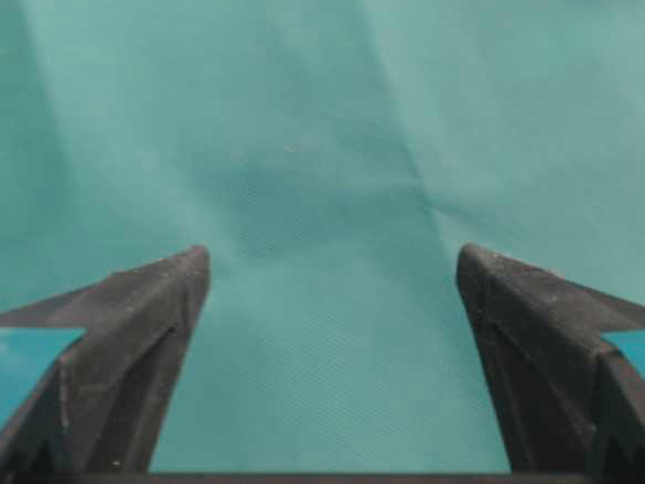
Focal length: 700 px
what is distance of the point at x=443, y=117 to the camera From the lens, the point at x=443, y=117 is about 26 cm away.
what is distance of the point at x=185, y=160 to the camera From the lens, the point at x=185, y=160 is about 27 cm away.
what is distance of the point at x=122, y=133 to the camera From the lens, the point at x=122, y=133 is about 27 cm away.
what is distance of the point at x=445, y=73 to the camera From the lens, the point at x=445, y=73 is about 27 cm away.
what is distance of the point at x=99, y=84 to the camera From the lens, the point at x=99, y=84 is about 28 cm away.
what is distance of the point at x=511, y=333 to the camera From the lens, the point at x=511, y=333 is about 13 cm away.
